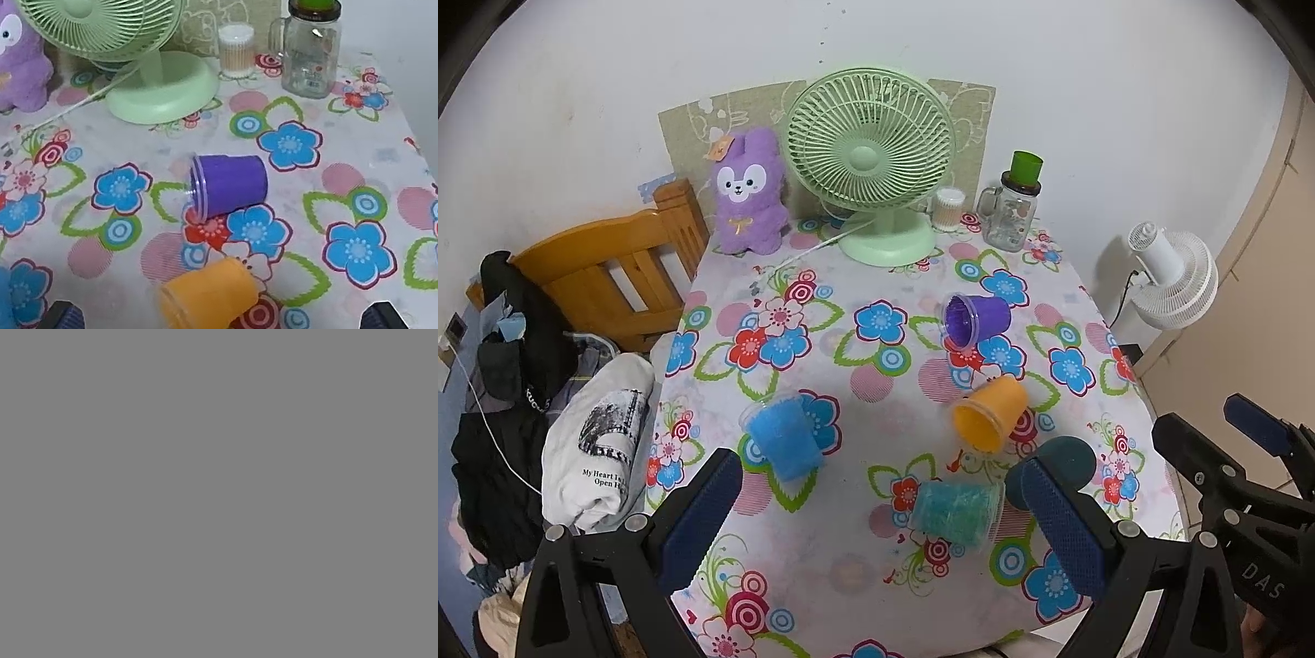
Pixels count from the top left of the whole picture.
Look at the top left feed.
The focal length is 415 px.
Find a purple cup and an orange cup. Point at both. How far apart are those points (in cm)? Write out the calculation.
Purple cup: at (228, 185), depth ≈ 42.4 cm
Orange cup: at (208, 300), depth ≈ 33.7 cm
Difference in the image plane ≈ 9.9 cm
Depth difference = 42.4 - 33.7 = 8.7 cm
Total distance = sqrt(difference in the image plane^2 + depth difference^2) = sqrt(9.9^2 + 8.7^2) = 13.2 cm
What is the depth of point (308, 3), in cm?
49.1
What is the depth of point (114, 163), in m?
0.532
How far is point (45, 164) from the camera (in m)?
0.543
